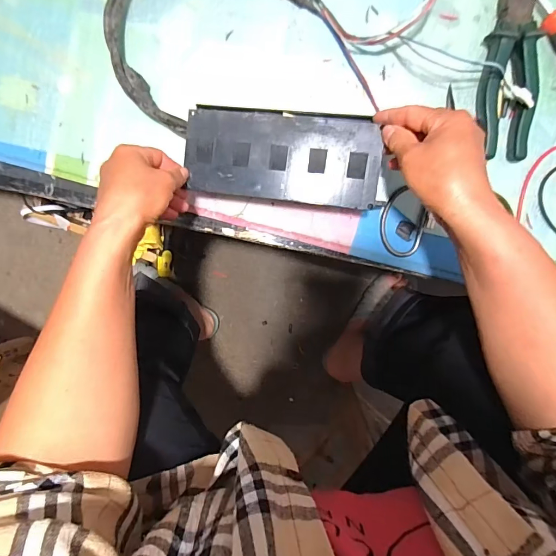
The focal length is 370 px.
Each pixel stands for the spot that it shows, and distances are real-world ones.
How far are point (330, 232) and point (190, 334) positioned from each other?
264mm

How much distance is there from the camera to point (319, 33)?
16.33 inches

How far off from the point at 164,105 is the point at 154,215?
0.198 meters

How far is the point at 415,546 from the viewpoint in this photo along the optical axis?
0.249m

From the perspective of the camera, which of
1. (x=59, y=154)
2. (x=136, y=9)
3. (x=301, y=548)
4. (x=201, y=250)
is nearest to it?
(x=301, y=548)

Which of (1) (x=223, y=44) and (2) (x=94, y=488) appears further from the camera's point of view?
(1) (x=223, y=44)

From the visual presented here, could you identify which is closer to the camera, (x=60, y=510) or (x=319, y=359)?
(x=60, y=510)

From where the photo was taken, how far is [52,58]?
1.423 ft

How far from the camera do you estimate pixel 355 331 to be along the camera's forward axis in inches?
26.73

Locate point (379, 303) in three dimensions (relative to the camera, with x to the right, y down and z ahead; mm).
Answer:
(183, 42, 710)

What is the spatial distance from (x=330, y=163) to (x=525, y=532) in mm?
305

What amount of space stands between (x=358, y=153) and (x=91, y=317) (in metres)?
0.287

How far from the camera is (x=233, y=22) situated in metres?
0.420

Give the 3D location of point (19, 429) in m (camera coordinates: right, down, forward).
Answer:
(-0.185, 0.108, 0.262)

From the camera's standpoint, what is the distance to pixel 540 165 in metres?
0.430

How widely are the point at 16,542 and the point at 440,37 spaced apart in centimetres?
55.7

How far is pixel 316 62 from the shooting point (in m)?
0.422

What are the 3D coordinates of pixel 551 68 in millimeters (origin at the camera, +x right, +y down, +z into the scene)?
(291, -227, 411)

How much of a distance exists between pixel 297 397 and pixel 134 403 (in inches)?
19.96

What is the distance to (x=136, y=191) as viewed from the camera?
0.999 feet

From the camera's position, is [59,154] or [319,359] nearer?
[59,154]

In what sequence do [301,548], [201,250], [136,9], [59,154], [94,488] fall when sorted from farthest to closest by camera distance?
[201,250], [59,154], [136,9], [94,488], [301,548]

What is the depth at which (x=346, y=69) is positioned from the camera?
1.378 feet
